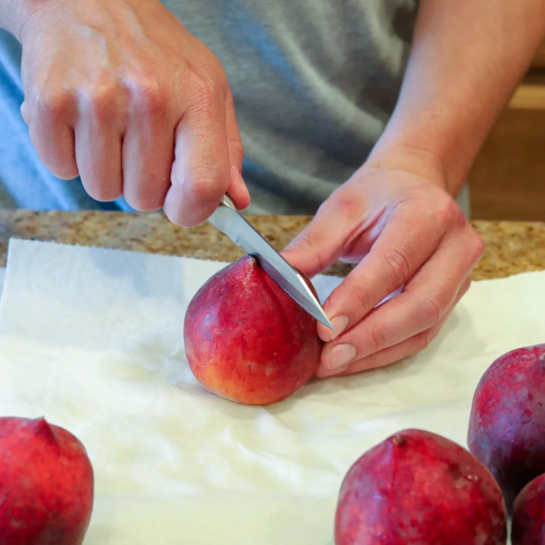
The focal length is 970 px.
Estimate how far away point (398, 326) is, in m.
0.476
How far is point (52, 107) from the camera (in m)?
0.427
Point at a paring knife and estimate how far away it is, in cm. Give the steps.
Pixel: (266, 258)
Edge pixels: (218, 205), (332, 327)
Apparent size = sqrt((332 - 218)^2 + (327 - 205)^2) = 167 px
True size: about 7.8 cm
Distance = focal length * true size / apparent size = 970 * 7.8 / 167 = 45.3 cm
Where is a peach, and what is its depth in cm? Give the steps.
Pixel: (249, 336)
Edge pixels: (209, 279), (290, 394)
Apparent size = sqrt((290 - 209)^2 + (394 - 279)^2) = 141 px
True size: about 6.7 cm
Distance = focal length * true size / apparent size = 970 * 6.7 / 141 = 46.1 cm
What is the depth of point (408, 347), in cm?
49.5
